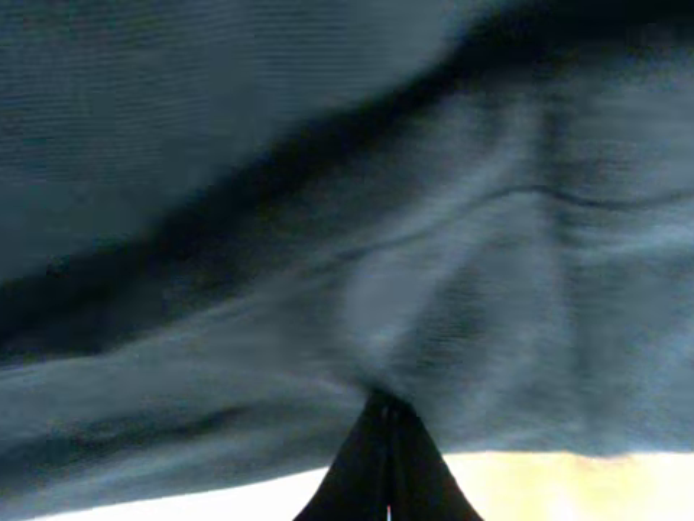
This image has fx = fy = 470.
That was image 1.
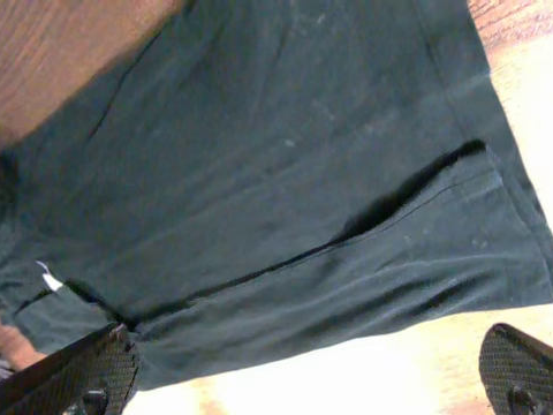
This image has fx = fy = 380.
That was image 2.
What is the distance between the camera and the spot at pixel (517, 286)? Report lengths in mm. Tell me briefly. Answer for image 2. The spot at pixel (517, 286) sits 229 millimeters from the camera.
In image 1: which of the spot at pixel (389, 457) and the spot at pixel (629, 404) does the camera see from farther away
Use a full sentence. Of the spot at pixel (389, 457) and the spot at pixel (629, 404), the camera is farther from the spot at pixel (629, 404).
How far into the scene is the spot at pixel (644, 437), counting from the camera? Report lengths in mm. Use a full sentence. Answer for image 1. The spot at pixel (644, 437) appears at a camera distance of 104 millimeters.
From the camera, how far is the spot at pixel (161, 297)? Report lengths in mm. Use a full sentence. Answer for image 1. The depth at the spot at pixel (161, 297) is 90 millimeters.
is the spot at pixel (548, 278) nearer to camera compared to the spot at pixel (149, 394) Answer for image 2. yes
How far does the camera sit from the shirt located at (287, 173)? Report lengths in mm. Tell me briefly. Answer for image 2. The depth of the shirt located at (287, 173) is 253 millimeters.
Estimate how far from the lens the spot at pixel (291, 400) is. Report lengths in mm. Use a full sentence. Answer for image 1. Seen from the camera, the spot at pixel (291, 400) lies at a depth of 108 millimeters.
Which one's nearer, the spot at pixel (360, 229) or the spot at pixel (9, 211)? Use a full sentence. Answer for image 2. Of the spot at pixel (360, 229) and the spot at pixel (9, 211), the one in front from the camera's view is the spot at pixel (360, 229).
